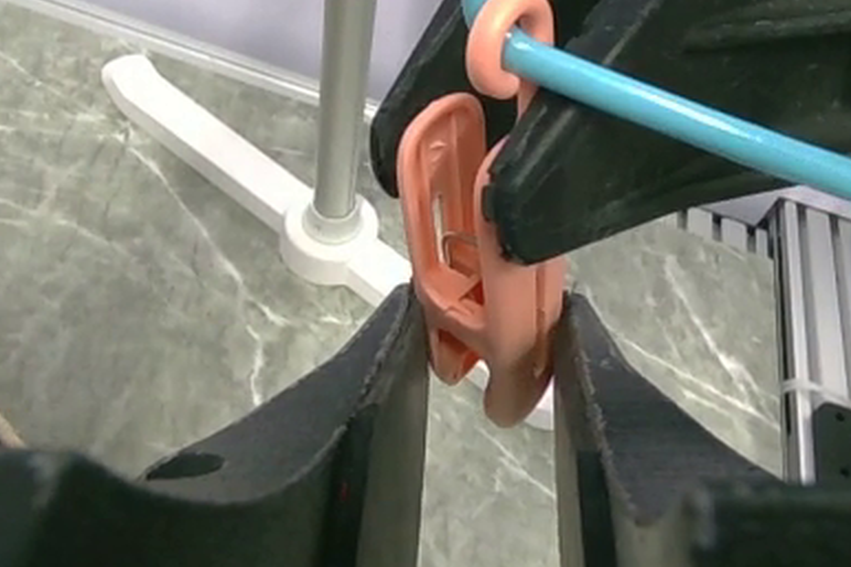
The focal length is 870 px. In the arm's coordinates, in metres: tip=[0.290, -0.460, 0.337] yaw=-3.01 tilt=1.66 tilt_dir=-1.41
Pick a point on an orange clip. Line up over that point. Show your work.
Orange clip: at (488, 305)
Going straight down, the gripper lands at: (498, 309)
Offset right in the picture ≈ -0.006 m
Offset up in the picture ≈ -0.014 m
Picture right, in the arm's axes = (cos(yaw), sin(yaw)) = (cos(-3.01), sin(-3.01)) = (-0.991, -0.131)
Picture up, in the arm's axes = (-sin(yaw), cos(yaw)) = (0.131, -0.991)
Move = offset right · picture right + offset up · picture up = -0.006 · (-0.991, -0.131) + (-0.014) · (0.131, -0.991) = (0.004, 0.015) m
Target = tip + move = (0.290, -0.460) + (0.004, 0.015) = (0.294, -0.445) m
Distance to move = √(0.004² + 0.015²) = 0.016 m
Already lined up (within 0.02 m)? 0.016 < 0.02, so yes
